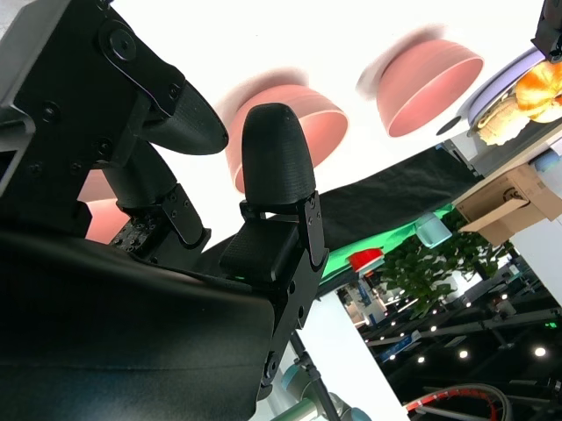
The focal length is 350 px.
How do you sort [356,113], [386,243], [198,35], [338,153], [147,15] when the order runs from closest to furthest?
[147,15]
[198,35]
[356,113]
[338,153]
[386,243]

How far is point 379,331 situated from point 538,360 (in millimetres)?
2179

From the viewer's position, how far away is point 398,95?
358mm

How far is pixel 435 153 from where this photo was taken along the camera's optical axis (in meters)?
0.991

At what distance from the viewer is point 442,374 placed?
4.598m

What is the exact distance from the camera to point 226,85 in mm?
278

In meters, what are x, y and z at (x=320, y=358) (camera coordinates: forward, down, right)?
(2.069, 0.873, 0.224)

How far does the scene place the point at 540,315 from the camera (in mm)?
3945

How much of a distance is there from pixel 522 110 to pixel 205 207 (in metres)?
0.576

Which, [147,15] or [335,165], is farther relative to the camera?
[335,165]

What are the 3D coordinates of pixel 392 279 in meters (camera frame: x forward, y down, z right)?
(4.017, 0.772, 1.270)

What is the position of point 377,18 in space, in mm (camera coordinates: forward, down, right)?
(302, -171, 82)

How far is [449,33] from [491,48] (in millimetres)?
153

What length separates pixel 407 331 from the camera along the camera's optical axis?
534.6 cm

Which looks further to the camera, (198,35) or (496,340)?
(496,340)

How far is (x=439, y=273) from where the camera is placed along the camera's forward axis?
13.249 ft

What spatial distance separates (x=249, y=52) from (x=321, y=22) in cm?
6.4

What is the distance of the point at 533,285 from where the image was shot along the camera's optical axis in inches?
168.54

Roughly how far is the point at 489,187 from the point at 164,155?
2.043m

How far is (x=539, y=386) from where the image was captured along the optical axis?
346.7cm

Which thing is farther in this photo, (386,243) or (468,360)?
(468,360)

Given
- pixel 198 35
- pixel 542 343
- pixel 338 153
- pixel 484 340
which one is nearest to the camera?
pixel 198 35

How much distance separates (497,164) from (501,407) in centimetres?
319.5
